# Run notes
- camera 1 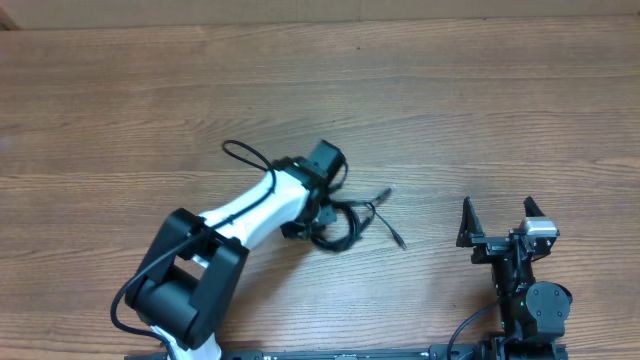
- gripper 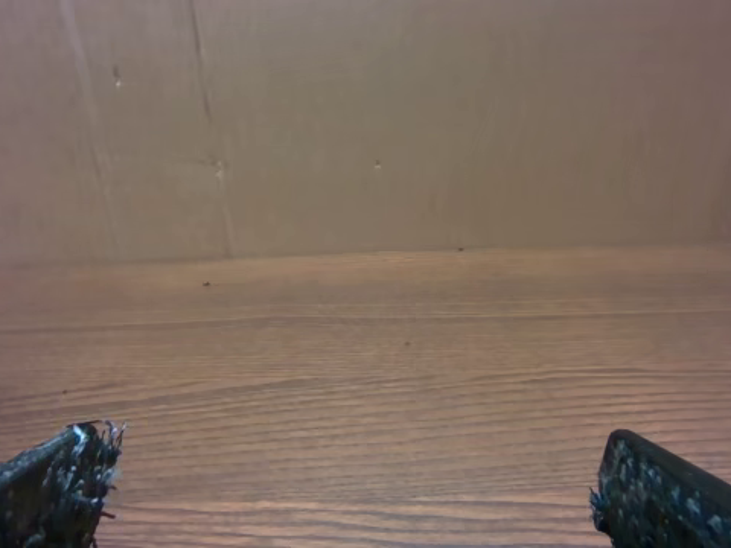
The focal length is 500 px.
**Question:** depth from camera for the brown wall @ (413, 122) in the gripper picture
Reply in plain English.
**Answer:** About 57.2 cm.

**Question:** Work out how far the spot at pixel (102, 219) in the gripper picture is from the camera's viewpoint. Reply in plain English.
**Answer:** 62.5 cm or so.

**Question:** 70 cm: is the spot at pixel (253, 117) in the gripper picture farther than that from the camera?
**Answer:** Nope.

